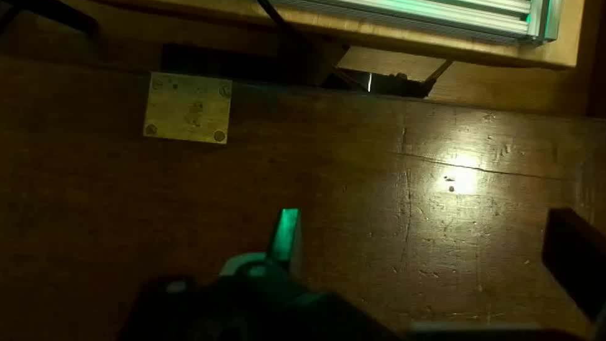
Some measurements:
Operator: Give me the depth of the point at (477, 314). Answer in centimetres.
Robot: 47.4 centimetres.
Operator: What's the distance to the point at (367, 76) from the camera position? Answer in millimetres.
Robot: 1155 millimetres.
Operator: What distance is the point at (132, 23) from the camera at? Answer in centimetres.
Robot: 118.6 centimetres.
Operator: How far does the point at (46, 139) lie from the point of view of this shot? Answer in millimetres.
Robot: 441 millimetres.
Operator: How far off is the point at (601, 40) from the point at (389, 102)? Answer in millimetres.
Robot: 1191 millimetres.
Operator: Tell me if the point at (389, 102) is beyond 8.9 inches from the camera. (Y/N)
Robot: Y.
